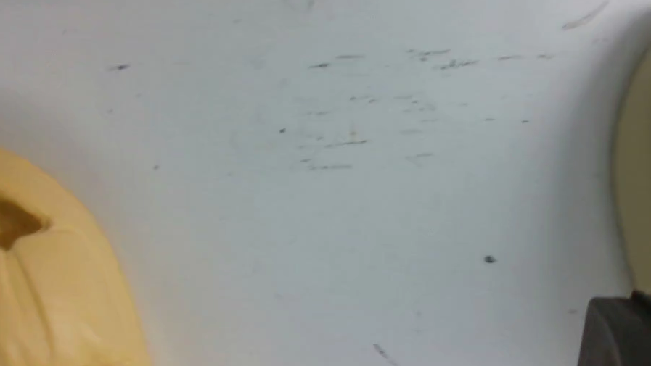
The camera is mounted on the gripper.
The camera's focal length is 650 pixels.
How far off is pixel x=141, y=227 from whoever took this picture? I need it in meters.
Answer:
0.267
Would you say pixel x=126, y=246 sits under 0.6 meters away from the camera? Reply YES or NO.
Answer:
YES
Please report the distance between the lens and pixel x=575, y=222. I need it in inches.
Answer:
11.0
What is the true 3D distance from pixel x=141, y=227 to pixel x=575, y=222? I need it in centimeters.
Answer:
18.2
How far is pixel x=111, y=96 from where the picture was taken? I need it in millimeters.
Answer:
267
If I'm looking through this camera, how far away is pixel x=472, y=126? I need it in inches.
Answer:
10.9
